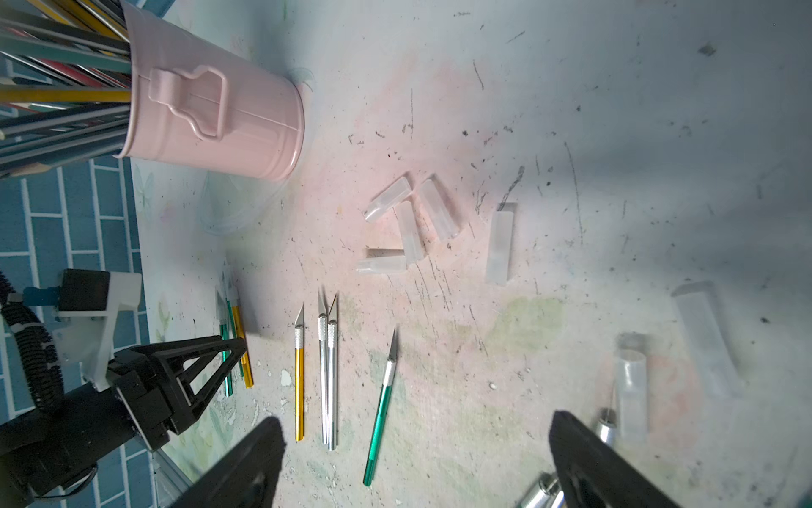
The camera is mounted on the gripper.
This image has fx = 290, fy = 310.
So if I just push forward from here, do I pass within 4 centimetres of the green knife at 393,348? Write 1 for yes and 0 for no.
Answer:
0
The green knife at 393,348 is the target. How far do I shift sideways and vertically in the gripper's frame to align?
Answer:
left by 1.4 centimetres and down by 6.7 centimetres
